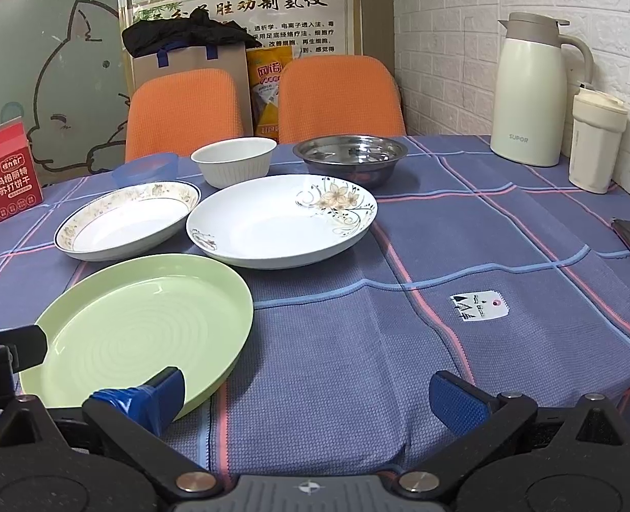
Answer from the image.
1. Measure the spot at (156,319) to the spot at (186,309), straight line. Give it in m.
Around 0.025 m.
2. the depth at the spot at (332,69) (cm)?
Around 103.3 cm.
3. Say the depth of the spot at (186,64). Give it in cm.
Around 116.6 cm.
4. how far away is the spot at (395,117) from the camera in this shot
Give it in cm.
Around 107.4 cm.
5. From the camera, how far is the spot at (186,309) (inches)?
Around 10.9 in.
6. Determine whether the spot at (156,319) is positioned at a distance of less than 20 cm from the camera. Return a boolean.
False
